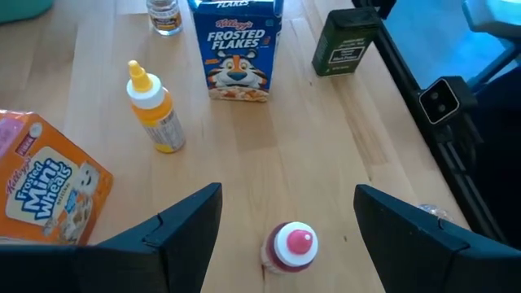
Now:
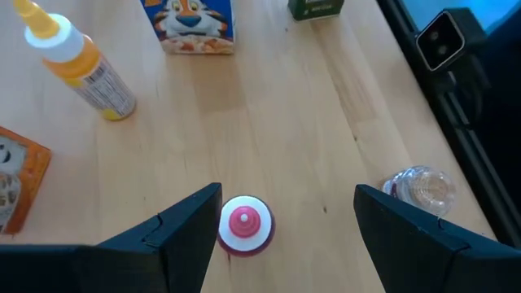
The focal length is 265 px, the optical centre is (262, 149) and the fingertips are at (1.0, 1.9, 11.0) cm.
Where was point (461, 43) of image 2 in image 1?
[456, 104]
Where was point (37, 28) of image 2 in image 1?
[137, 85]
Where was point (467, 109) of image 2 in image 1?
[463, 158]
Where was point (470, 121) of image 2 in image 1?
[466, 168]
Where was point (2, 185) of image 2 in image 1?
[82, 204]
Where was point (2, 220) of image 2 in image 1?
[77, 234]
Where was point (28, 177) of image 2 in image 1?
[97, 198]
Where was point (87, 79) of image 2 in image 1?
[161, 122]
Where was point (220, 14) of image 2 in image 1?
[262, 72]
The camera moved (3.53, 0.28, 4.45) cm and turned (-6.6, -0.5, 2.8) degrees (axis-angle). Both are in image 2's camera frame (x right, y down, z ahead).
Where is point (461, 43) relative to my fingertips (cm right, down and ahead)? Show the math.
In image 1: (456, 104)
Lens distortion: small, but the parallax is too slight for a reliable depth
Depth ≈ 23.7 cm
Right of the camera ≈ 18.0 cm
Down from the camera ≈ -9.6 cm
Offset = (right, down, depth) - fingertips = (18.0, -9.6, 23.7) - (1.0, 1.9, 11.0) = (17.0, -11.5, 12.7) cm
Between the fingers? no
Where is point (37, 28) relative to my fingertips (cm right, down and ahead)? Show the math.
In image 1: (137, 85)
Lens distortion: small
Without the rotation = (137, 85) rotated by (6.6, 0.5, -2.8) degrees = (132, 58)
Shift in x = 132 - 37 = 95 px
Pixels from centre = 132 - 262 = -130 px
Depth = (focal length · move right - pixels from centre · move ahead) / shift = (265 · 3.53 - (-130) · 4.45) / 95 = (935.45 - (-578.5)) / 95 = 1513.95 / 95 = 15.9 cm
Right of the camera ≈ -13.8 cm
Down from the camera ≈ -7.4 cm
Offset = (right, down, depth) - fingertips = (-13.8, -7.4, 15.9) - (1.0, 1.9, 11.0) = (-14.8, -9.3, 4.9) cm
Between the fingers? no
